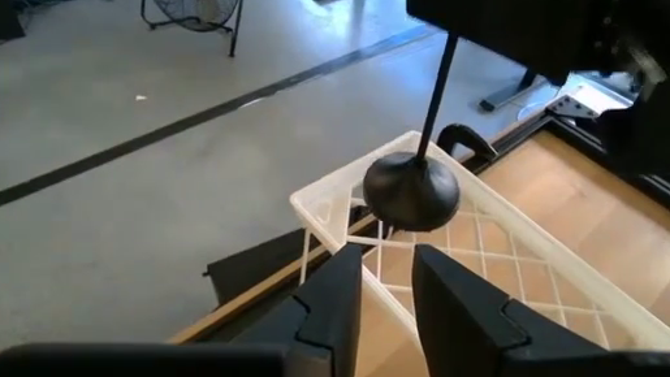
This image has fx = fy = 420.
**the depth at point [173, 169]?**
Approximately 1.61 meters.

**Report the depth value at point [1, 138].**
About 1.65 meters.

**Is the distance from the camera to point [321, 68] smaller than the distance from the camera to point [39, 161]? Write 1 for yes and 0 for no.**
0

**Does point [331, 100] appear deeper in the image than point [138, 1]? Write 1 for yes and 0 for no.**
0

